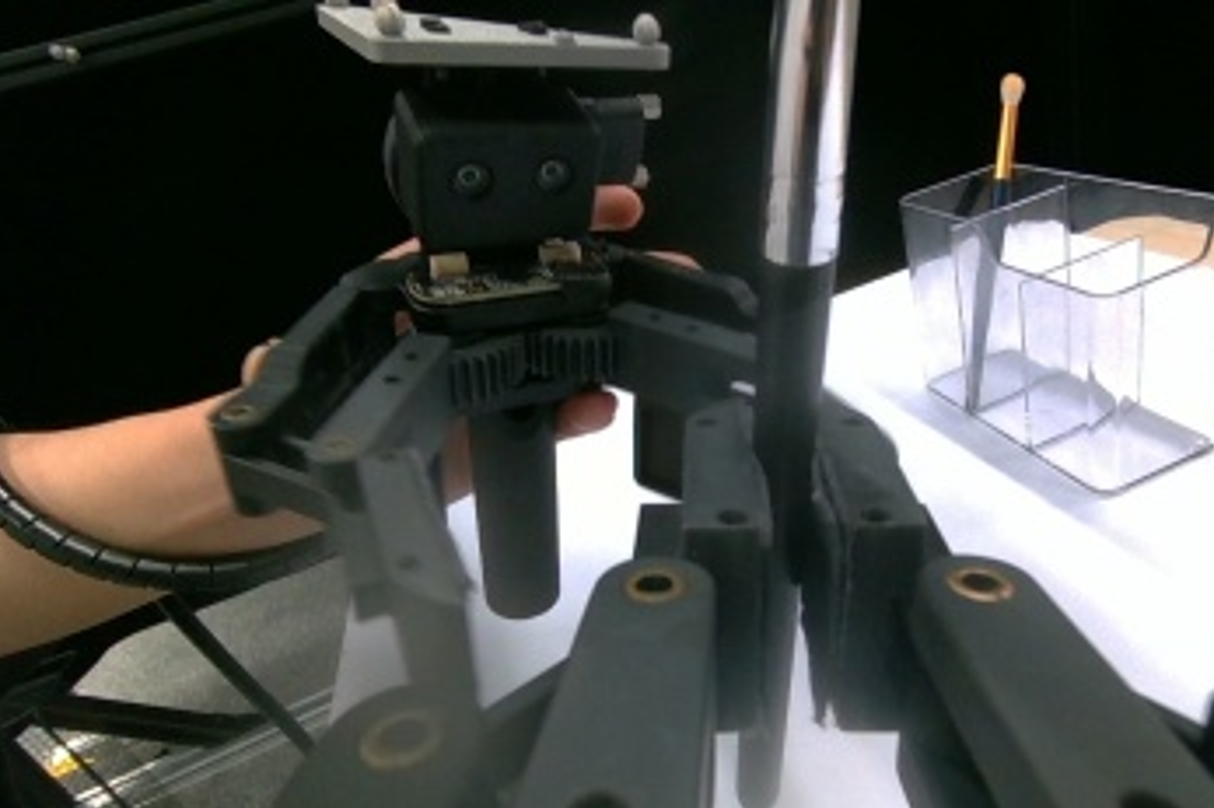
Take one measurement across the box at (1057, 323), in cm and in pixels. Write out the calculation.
Actual size ≈ 12.0 cm
Endpoints: (1044, 460), (1073, 175)
Size in pixels = √((1073 − 1044)² + (460 − 175)²) = 286 px
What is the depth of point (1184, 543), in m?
0.261
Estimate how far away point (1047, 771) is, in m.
0.048
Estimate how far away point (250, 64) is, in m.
0.788
